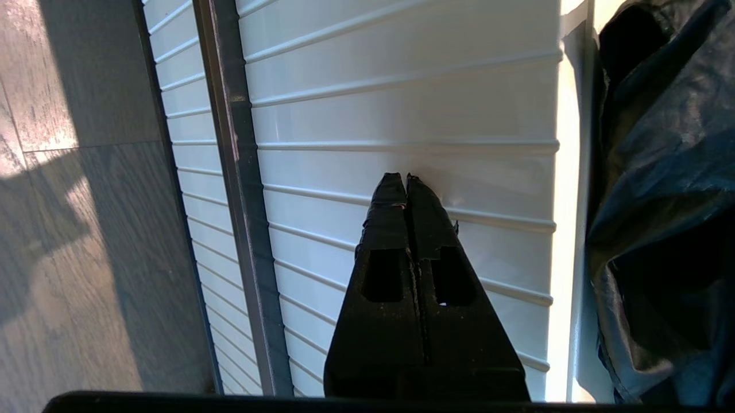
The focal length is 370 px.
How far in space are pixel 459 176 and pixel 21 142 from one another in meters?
0.393

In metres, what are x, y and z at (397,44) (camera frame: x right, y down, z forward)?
(0.010, -0.057, 0.129)

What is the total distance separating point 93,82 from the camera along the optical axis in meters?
0.351

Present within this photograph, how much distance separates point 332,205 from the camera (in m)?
0.178

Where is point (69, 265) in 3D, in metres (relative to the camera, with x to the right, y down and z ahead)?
(-0.292, 0.057, 0.356)

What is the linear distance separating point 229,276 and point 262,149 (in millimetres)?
121

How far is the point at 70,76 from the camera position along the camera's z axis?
0.338m

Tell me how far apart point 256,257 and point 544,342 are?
168 mm

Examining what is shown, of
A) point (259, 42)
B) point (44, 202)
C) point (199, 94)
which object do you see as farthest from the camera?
point (44, 202)

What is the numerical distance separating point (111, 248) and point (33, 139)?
0.121 meters

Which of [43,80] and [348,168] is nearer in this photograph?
[348,168]

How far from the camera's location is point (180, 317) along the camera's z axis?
436 millimetres

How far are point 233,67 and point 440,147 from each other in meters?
0.136

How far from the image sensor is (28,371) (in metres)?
0.344

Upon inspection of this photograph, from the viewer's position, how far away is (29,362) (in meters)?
0.344

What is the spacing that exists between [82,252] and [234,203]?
0.826 ft

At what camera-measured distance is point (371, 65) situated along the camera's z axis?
13.9 cm

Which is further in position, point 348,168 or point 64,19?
point 64,19

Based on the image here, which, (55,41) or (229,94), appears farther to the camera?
(55,41)

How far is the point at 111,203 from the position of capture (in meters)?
0.374

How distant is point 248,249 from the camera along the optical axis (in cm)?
22.5

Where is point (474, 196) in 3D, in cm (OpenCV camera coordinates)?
(3.5, -0.4, 12.2)

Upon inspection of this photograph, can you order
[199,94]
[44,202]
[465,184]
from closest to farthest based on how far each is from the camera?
[465,184], [199,94], [44,202]
